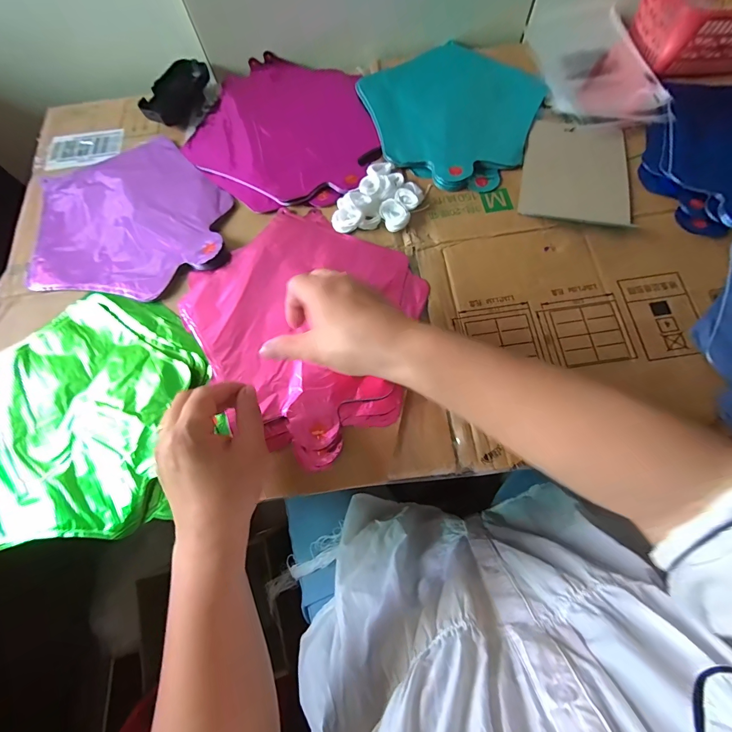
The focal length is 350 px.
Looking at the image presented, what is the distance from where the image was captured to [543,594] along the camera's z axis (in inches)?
11.97

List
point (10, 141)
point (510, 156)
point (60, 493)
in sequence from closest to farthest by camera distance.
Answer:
point (60, 493) < point (510, 156) < point (10, 141)

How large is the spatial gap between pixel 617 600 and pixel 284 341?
320 millimetres

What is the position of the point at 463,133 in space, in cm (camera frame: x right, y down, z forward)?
(12.4, -29.7, 44.9)

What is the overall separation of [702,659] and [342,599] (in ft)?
1.007

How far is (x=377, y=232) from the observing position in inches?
16.07

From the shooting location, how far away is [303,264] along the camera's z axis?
39.0 centimetres

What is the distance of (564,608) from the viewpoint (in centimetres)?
27.9

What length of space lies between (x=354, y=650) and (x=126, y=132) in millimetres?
701

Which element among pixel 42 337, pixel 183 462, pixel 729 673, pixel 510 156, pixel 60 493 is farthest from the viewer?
pixel 510 156

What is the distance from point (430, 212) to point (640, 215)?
0.240m

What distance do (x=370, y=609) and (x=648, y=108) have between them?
69.5 centimetres

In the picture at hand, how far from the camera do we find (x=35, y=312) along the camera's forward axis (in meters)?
0.392

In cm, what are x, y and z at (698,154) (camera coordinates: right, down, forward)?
(41.6, -26.4, 44.0)

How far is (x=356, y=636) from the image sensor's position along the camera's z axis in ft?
1.181

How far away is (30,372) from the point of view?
36.7cm

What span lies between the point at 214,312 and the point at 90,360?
13.6 centimetres

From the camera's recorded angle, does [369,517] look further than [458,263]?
Yes

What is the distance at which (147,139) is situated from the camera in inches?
18.96

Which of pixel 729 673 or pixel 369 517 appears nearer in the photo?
pixel 729 673

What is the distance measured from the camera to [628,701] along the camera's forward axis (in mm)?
194

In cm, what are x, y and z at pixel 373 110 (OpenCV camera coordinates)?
(1.0, -34.0, 47.0)

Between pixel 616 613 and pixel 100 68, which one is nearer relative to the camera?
pixel 616 613
